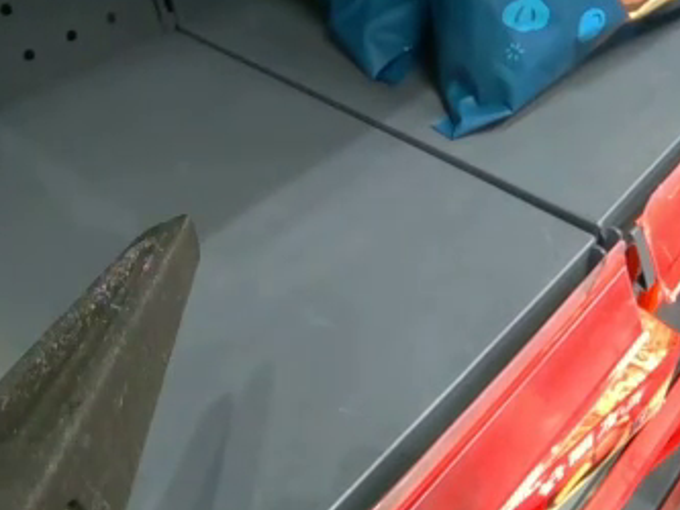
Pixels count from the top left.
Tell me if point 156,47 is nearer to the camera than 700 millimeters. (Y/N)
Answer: Y.
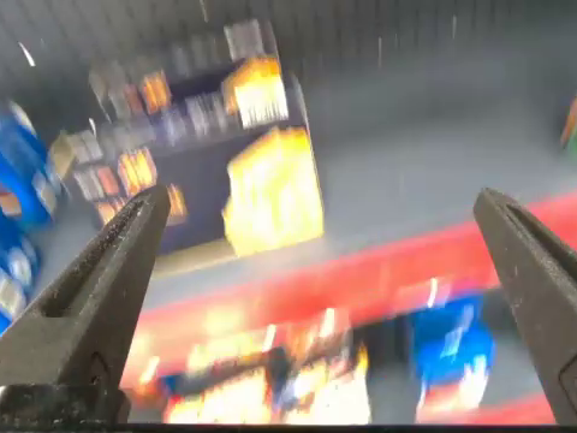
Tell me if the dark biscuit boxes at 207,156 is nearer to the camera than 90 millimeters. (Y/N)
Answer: N.
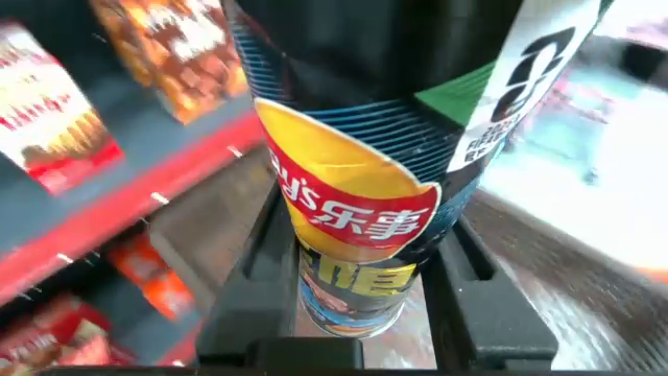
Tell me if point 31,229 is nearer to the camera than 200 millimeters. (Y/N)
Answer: N.
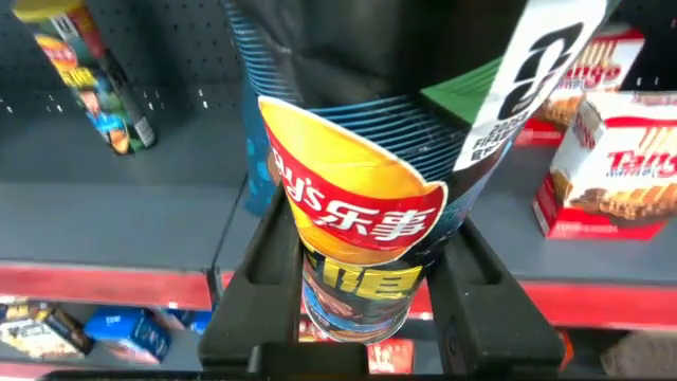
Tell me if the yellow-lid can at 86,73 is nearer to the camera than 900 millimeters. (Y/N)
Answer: Y.
